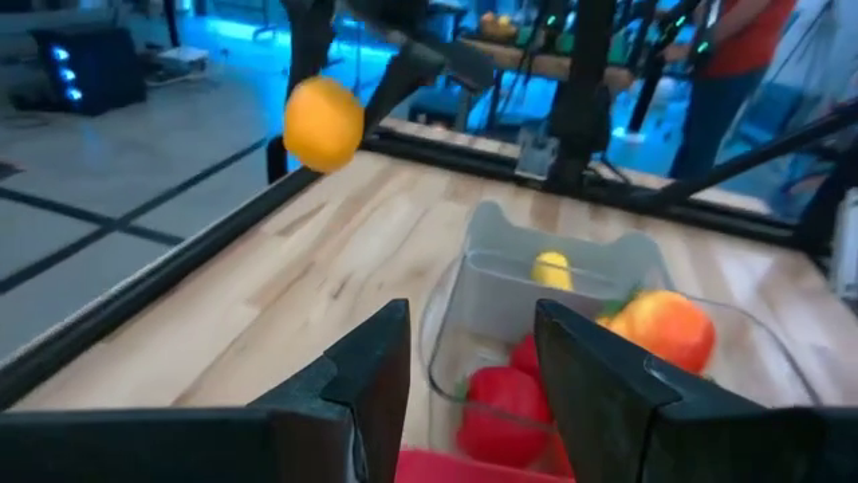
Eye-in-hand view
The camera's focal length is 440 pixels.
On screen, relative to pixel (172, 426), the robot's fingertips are higher.
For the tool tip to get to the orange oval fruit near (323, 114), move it 8 cm left, 4 cm up and 18 cm forward.
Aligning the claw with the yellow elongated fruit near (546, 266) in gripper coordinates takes 11 cm right and 12 cm down.
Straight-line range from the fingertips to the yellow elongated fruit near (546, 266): 37 cm.
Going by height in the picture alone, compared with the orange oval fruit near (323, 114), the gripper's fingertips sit lower.
